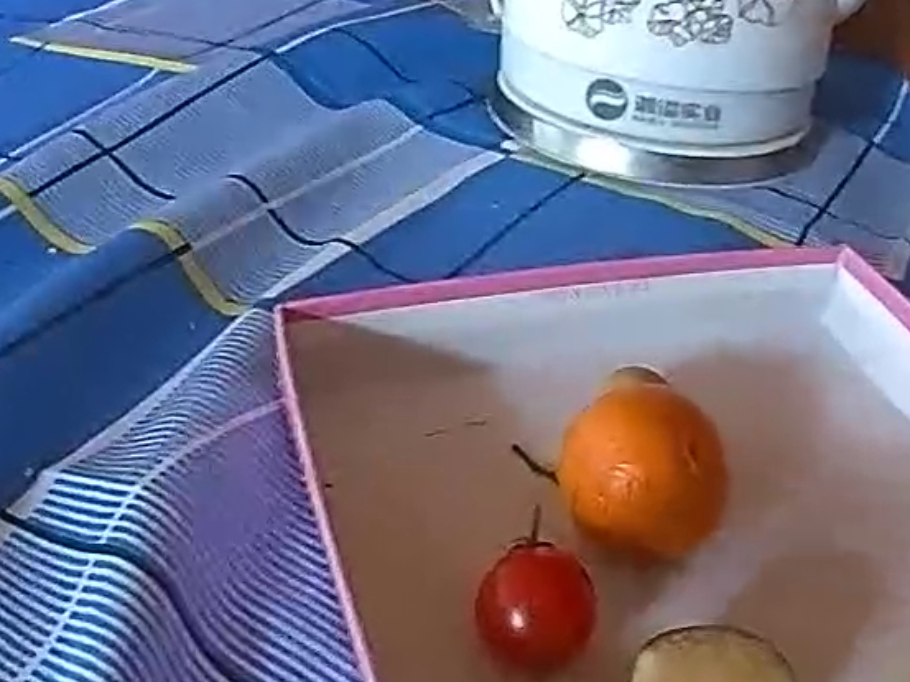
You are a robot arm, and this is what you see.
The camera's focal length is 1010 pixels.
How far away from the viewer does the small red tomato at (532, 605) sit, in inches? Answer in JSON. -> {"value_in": 8}
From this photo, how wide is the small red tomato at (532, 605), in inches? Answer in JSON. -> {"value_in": 1}
